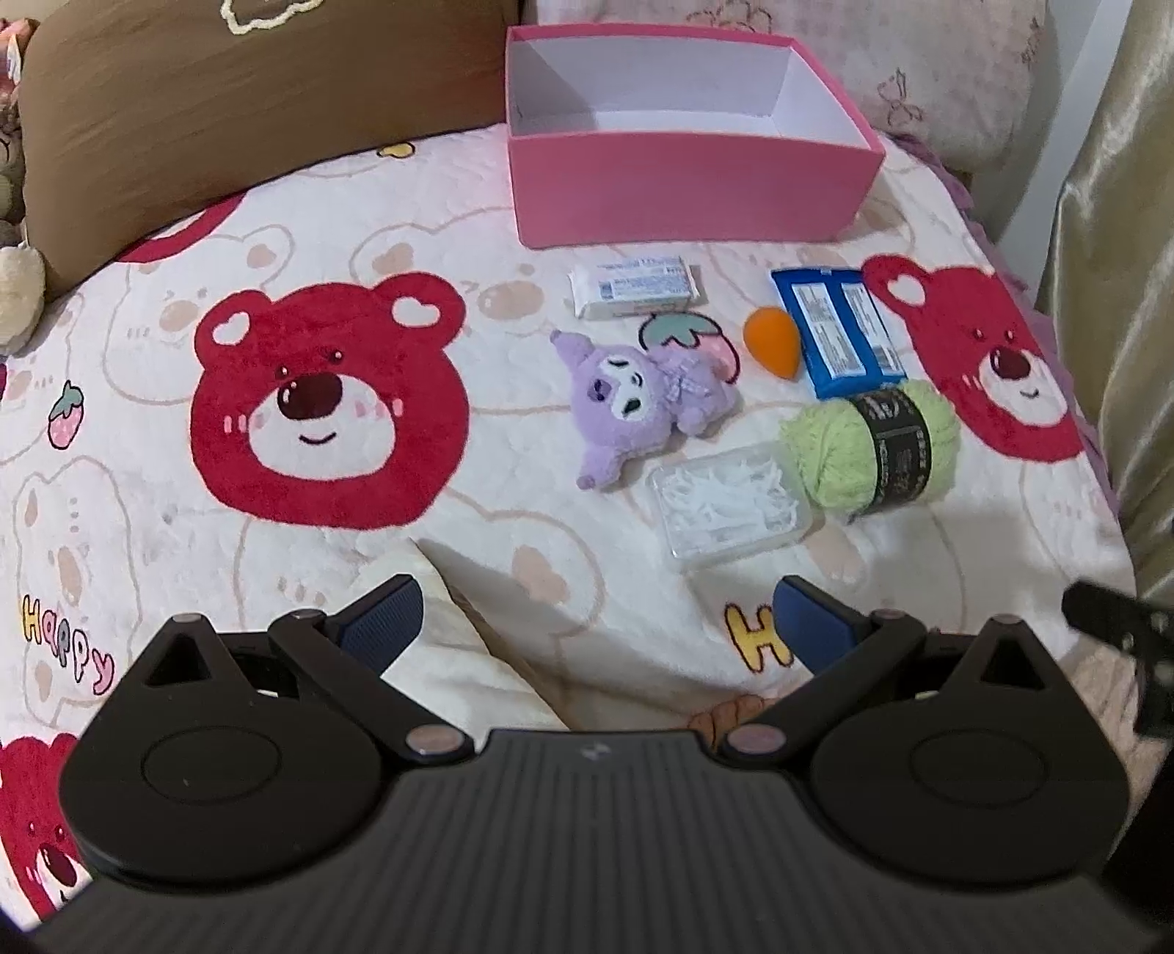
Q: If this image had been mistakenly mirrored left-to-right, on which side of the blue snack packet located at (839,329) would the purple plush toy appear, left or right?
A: right
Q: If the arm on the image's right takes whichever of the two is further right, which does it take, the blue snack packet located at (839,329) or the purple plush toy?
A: the blue snack packet
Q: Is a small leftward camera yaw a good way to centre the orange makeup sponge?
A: no
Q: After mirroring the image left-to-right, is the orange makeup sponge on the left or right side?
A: left
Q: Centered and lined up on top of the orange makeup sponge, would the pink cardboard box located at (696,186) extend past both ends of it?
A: yes
